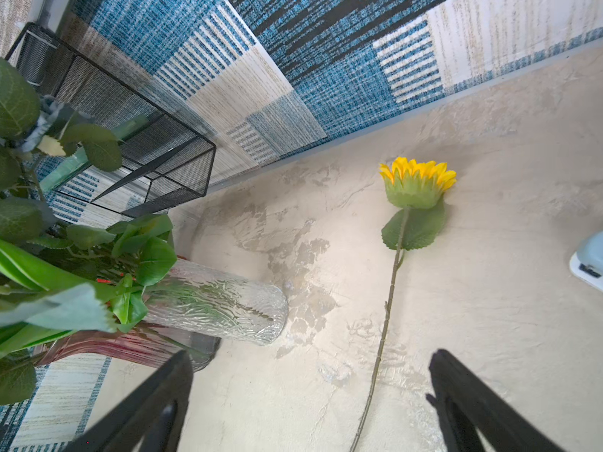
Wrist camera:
If you measured from the camera, how much farther would pixel <412, 40> be than pixel <410, 164> in cm? Just the number.

5.2

